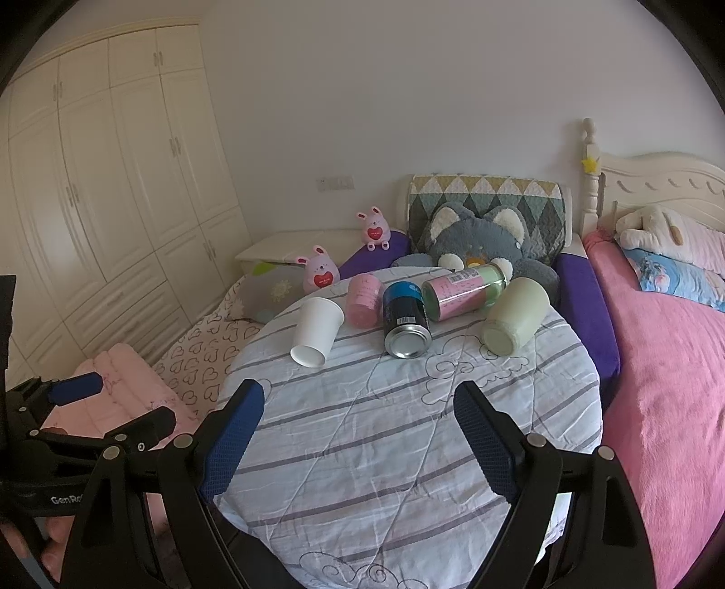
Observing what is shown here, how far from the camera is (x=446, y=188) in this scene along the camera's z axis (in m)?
1.04

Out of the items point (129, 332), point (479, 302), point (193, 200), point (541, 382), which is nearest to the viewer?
point (541, 382)

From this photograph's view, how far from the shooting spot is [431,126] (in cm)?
103.7

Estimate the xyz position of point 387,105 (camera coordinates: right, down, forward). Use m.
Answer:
(0.142, -0.980, 1.068)

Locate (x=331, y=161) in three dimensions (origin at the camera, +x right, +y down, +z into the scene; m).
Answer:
(-0.148, -0.839, 1.403)

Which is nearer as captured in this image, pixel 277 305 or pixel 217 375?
pixel 217 375

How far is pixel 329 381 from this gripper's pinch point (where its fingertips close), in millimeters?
255

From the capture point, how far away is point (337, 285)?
59.2cm

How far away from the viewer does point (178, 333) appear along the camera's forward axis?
1.70 m

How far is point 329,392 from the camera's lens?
0.36m

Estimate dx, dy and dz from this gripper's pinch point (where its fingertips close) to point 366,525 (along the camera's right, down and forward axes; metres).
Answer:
(0.007, 0.165, 0.077)

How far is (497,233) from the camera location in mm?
866

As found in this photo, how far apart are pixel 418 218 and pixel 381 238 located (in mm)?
209

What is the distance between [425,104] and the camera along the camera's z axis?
0.98 m

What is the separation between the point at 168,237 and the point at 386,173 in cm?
145.4

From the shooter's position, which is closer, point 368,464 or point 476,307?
point 368,464

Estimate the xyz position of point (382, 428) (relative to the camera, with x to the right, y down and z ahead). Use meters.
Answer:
(0.028, 0.134, 0.299)

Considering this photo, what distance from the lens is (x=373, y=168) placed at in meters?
1.31

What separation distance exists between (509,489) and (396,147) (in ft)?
4.63

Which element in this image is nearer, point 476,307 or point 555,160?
point 476,307

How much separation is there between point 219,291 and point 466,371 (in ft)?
6.64

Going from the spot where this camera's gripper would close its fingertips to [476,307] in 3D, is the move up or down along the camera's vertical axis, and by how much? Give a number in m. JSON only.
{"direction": "up", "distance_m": 0.042}

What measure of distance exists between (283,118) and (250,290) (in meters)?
1.07

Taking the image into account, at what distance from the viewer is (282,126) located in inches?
55.04

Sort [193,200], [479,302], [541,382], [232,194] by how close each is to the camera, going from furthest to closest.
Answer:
[232,194]
[193,200]
[479,302]
[541,382]

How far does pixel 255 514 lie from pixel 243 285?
4.363 feet

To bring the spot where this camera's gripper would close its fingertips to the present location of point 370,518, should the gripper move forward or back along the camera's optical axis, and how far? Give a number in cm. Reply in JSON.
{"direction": "forward", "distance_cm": 8.3}
